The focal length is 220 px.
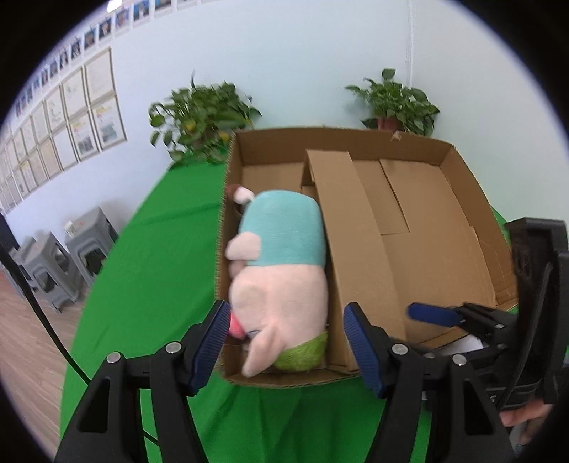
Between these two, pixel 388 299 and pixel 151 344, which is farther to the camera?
pixel 151 344

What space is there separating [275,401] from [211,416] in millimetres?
82

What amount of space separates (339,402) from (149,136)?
1458 mm

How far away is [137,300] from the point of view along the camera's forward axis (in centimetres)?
31.2

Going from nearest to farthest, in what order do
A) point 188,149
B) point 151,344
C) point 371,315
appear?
point 371,315, point 151,344, point 188,149

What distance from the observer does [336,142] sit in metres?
0.361

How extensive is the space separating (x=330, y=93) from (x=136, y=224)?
109.9 centimetres

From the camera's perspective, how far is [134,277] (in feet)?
1.143

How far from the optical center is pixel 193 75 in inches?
32.23

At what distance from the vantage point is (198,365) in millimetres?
70

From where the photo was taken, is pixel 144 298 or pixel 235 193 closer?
pixel 235 193

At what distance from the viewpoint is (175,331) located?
27.6 centimetres

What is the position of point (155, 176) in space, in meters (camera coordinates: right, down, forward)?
(-0.842, -0.441, 1.176)

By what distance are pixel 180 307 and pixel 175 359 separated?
0.272 metres

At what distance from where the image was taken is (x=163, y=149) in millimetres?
1075

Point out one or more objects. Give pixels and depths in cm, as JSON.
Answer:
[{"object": "big cardboard tray", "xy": [462, 171], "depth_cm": 32.8}, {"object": "green counter", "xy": [149, 270], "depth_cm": 36.1}]

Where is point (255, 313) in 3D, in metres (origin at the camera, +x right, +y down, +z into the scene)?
(-0.026, 0.057, 0.175)

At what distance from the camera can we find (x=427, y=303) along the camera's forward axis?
10.49 inches
